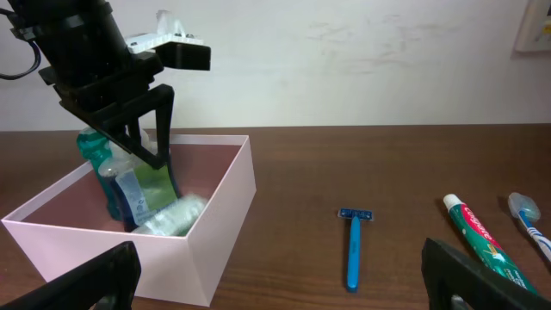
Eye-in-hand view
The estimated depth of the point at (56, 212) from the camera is 0.31 metres.
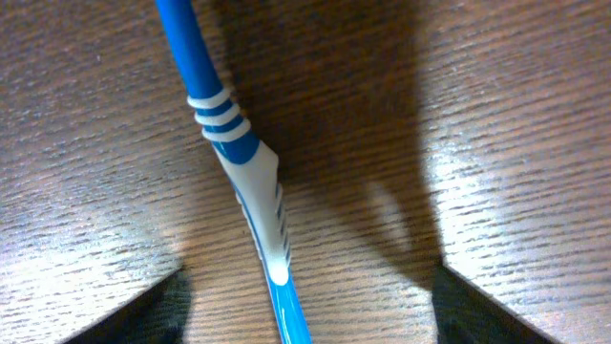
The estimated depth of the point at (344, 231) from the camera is 0.09 metres.
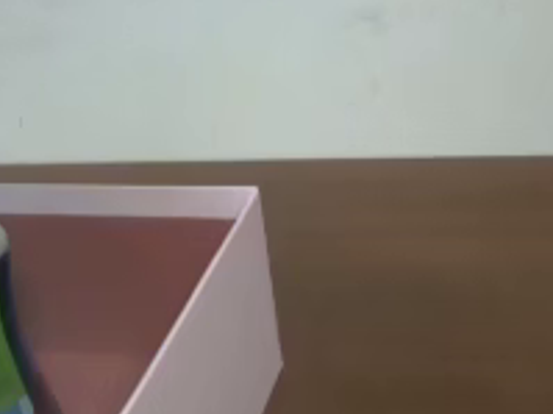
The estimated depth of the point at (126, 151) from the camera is 0.68 metres.
